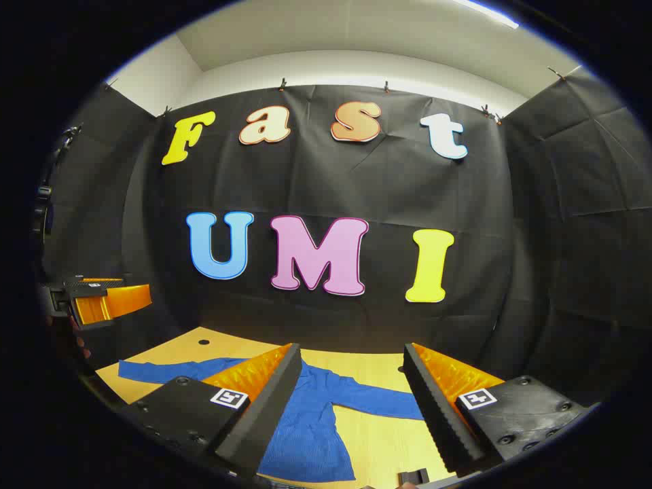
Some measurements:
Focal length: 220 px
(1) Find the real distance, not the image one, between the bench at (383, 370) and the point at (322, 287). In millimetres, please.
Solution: About 438 millimetres.
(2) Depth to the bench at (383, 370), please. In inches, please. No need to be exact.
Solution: About 26 inches.
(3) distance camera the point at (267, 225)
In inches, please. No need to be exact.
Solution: About 32 inches.
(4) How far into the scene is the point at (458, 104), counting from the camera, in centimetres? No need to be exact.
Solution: About 76 centimetres.
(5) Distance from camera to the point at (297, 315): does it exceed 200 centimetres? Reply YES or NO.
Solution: NO.
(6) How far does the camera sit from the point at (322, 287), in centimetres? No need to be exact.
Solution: About 81 centimetres.
